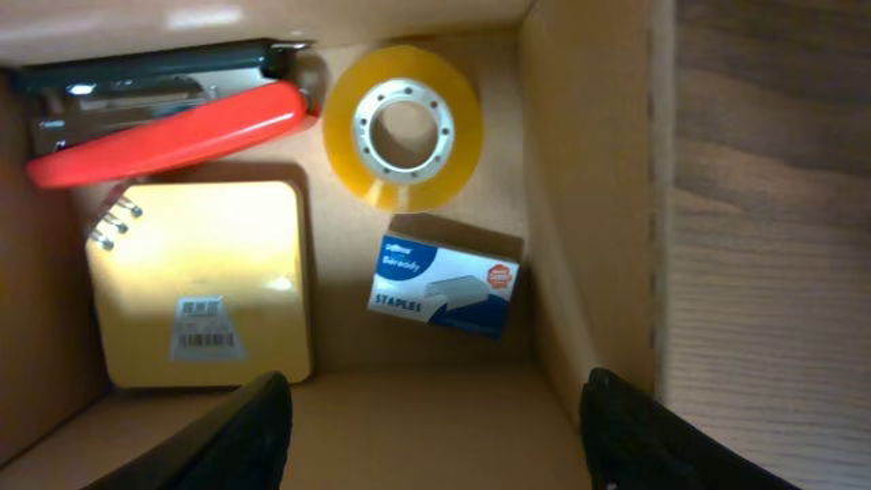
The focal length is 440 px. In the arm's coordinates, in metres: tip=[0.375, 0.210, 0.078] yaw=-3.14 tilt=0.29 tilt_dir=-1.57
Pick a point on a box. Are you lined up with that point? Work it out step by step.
Box: pixel (442, 286)
Where the gripper would land: (432, 307)
Offset right in the image ≈ 0.004 m
Offset up in the image ≈ 0.009 m
Image right, in the arm's axes = (cos(yaw), sin(yaw)) = (cos(-3.14), sin(-3.14)) = (-1.000, -0.002)
Image up, in the arm's axes = (-sin(yaw), cos(yaw)) = (0.002, -1.000)
Move = offset right * image right + offset up * image up = 0.004 * (-1.000, -0.002) + 0.009 * (0.002, -1.000) = (-0.004, -0.009) m
Goal = tip + move = (0.375, 0.210) + (-0.004, -0.009) = (0.371, 0.201) m
Distance to move = sqrt((-0.004)^2 + (-0.009)^2) = 0.010 m
Lined up (within 0.02 m)? 0.010 < 0.02, so yes
